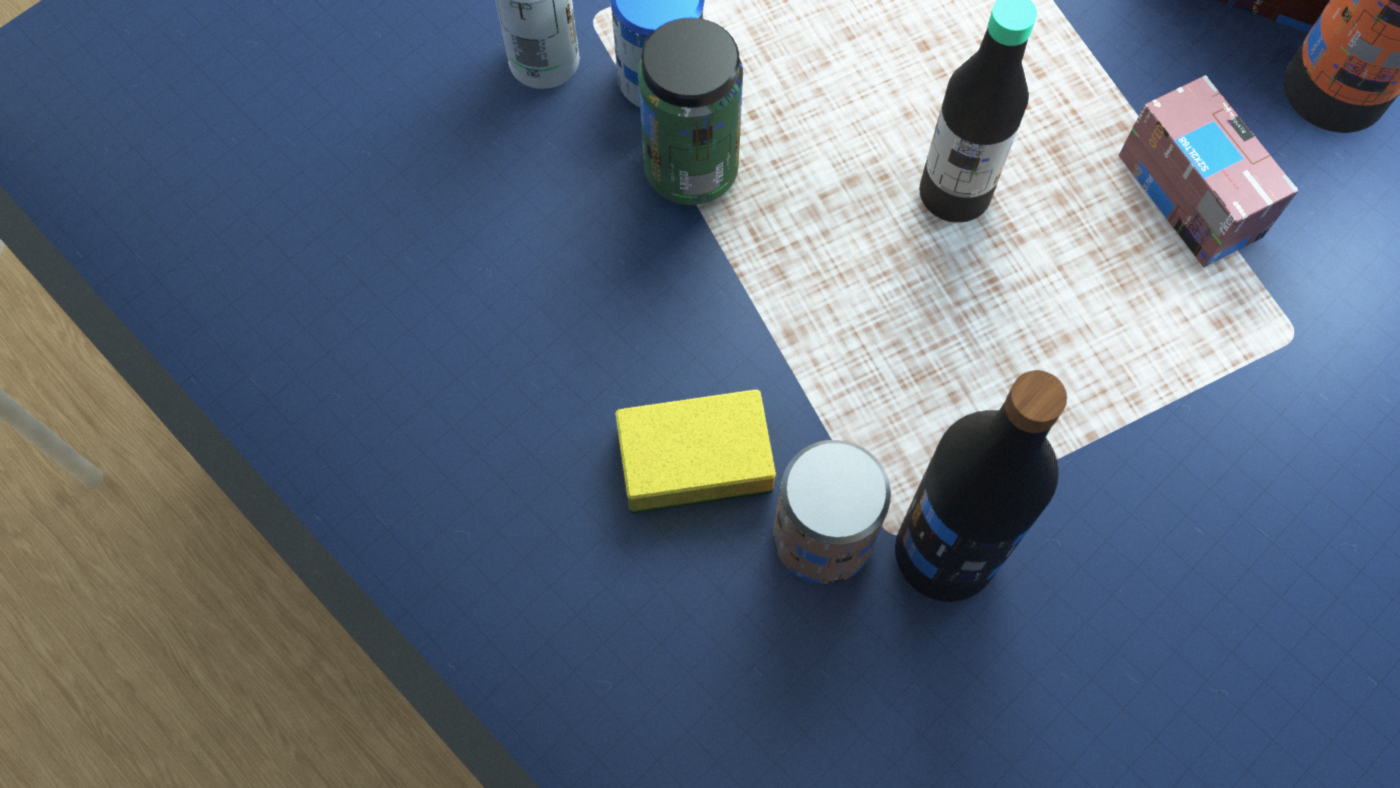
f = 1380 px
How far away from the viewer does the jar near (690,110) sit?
1.006 m
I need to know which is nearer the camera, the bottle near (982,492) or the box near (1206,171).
the bottle
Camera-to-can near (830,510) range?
0.915 m
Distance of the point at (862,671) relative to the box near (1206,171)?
0.464 m
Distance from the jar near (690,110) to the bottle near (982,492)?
0.370 m
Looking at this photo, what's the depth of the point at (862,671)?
0.984 m
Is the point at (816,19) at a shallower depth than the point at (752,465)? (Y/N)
N
